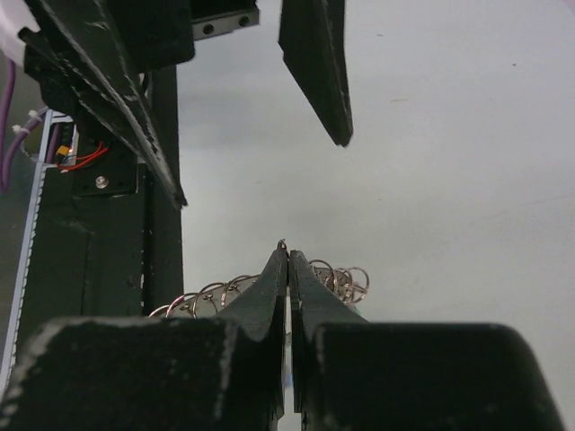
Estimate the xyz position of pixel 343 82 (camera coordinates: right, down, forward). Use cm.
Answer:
(2.4, -6.3, 16.2)

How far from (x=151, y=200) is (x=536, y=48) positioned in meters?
0.657

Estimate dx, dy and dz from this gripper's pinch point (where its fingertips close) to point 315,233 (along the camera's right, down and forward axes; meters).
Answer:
(0.029, 0.002, 0.260)

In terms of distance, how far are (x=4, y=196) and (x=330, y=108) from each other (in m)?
0.422

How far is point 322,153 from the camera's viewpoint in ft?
1.508

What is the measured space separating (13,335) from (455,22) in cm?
75.6

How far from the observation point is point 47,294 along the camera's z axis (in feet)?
1.164

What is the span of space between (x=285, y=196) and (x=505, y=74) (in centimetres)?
41.9

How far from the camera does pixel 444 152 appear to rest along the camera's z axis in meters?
0.476

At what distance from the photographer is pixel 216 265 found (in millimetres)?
386

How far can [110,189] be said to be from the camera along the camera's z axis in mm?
409

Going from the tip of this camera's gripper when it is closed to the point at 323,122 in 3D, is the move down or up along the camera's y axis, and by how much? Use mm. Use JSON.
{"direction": "up", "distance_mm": 65}

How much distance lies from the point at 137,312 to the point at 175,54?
26.8 centimetres

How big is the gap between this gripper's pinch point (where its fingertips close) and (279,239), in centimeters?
25.5

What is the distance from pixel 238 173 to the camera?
0.437 metres

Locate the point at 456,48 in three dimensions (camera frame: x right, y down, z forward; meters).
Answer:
(0.270, -0.276, 0.568)

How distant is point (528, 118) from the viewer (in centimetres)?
51.4

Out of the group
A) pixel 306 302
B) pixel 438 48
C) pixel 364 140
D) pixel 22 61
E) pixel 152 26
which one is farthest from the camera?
pixel 438 48

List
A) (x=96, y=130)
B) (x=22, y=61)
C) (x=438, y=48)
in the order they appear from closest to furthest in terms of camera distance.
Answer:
(x=22, y=61) < (x=96, y=130) < (x=438, y=48)

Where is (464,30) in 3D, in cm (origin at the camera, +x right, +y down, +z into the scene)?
(29.2, -31.6, 58.8)

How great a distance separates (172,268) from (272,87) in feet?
0.946

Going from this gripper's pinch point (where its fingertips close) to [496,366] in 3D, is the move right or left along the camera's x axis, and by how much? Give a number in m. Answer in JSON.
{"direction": "right", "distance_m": 0.020}

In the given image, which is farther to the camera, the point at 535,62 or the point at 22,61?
the point at 535,62

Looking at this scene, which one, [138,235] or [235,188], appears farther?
[235,188]

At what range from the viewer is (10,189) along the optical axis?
0.405 metres

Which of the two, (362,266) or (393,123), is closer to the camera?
(362,266)

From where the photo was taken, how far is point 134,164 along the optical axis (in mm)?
425
